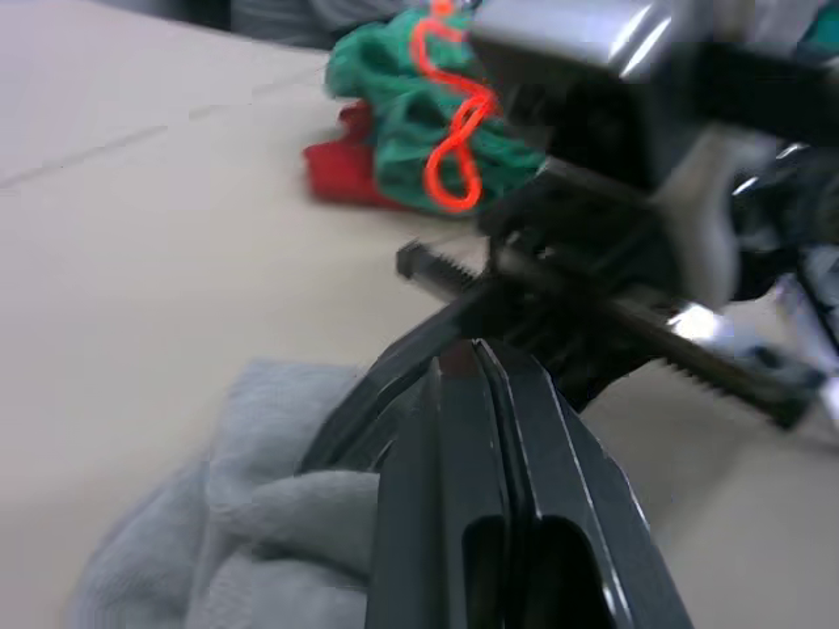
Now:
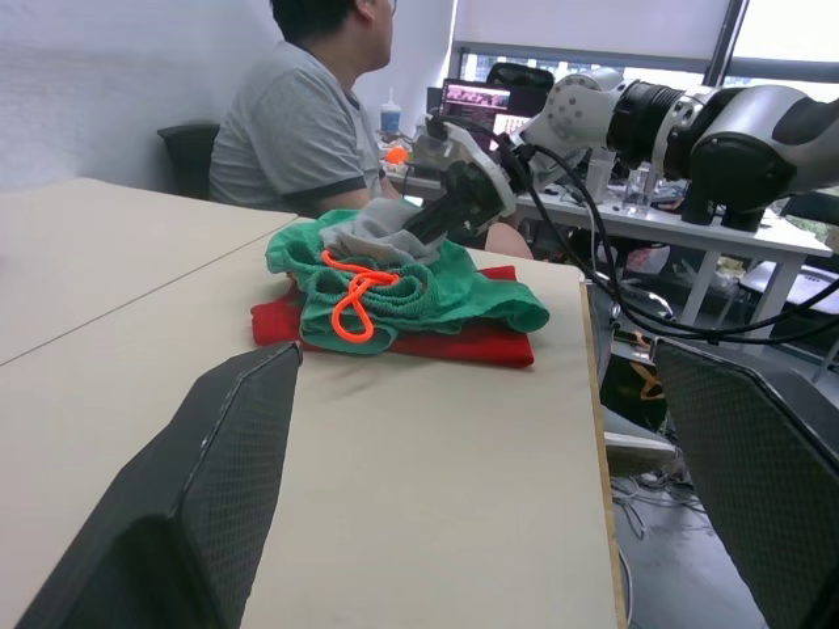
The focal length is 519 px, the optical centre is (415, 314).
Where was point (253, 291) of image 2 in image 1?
[298, 135]
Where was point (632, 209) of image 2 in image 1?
hidden
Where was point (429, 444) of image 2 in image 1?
hidden
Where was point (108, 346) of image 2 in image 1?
[116, 184]
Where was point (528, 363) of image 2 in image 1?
hidden
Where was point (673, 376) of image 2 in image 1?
on the gripper
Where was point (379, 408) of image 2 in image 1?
hidden
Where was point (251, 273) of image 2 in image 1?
[295, 113]
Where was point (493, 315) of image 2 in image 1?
hidden
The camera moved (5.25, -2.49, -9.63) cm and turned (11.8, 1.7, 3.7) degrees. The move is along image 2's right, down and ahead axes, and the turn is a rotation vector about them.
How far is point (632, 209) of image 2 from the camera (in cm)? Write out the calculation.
In image 1: hidden, so can't triangulate
Depth by eye ≈ 109.3 cm
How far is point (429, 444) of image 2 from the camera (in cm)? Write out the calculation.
In image 1: hidden, so can't triangulate
Depth by eye ≈ 30.2 cm
